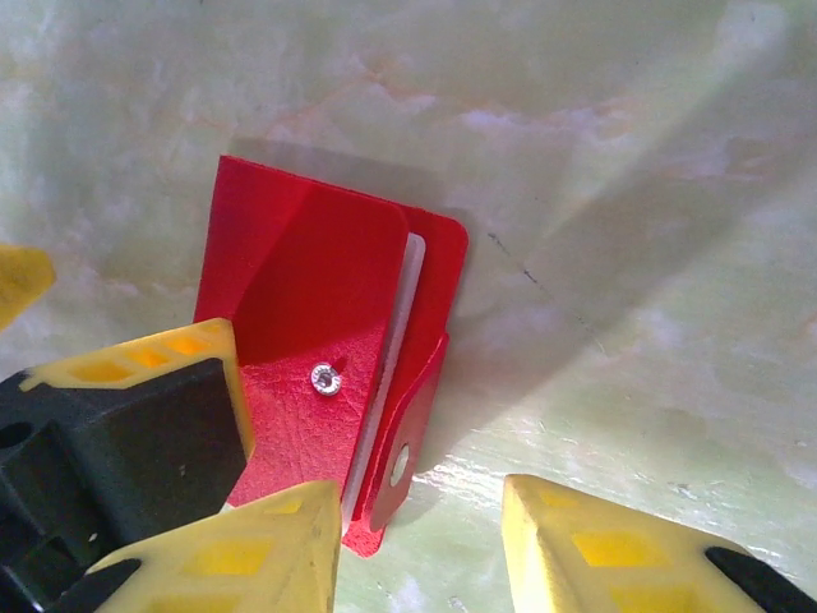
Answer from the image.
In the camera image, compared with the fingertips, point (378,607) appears lower.
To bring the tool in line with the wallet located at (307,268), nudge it left.
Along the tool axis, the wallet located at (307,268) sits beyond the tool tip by 0.07 m.
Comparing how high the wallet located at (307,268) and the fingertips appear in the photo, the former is higher.
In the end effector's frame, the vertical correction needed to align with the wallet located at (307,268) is 0.02 m up.
